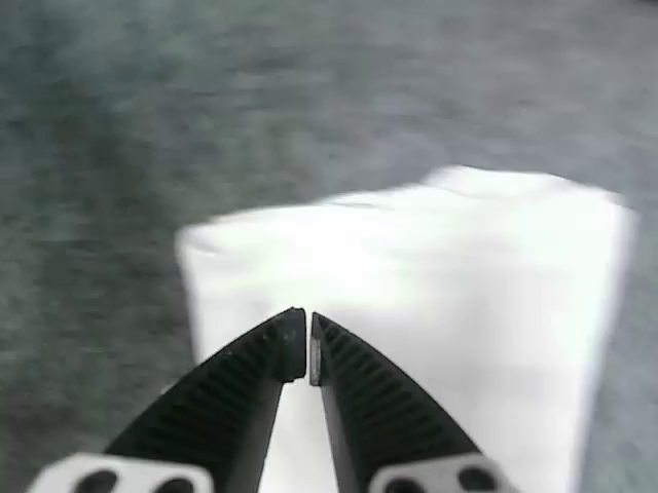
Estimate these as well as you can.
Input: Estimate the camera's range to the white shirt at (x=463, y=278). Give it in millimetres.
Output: It's about 179 millimetres away.
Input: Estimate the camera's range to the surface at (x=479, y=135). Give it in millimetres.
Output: It's about 168 millimetres away.
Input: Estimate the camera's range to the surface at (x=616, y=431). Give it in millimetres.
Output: It's about 207 millimetres away.
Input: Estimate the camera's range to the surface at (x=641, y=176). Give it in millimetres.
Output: It's about 183 millimetres away.
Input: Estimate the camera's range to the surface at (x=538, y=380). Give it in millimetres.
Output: It's about 195 millimetres away.
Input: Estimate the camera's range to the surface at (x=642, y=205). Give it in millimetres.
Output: It's about 186 millimetres away.
